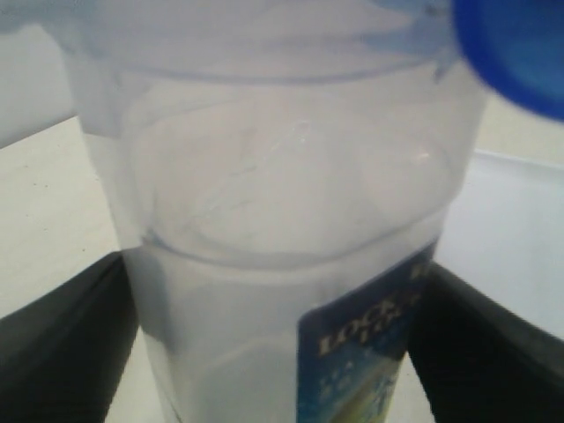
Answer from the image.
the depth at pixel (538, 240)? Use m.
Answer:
~0.26 meters.
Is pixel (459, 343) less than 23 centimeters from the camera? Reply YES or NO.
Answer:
YES.
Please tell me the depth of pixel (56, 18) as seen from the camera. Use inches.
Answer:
~15 inches.
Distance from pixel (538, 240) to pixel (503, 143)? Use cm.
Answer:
~14 centimeters.
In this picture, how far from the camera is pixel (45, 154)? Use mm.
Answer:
~351 millimeters.
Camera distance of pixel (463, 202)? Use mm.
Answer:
~292 millimeters.
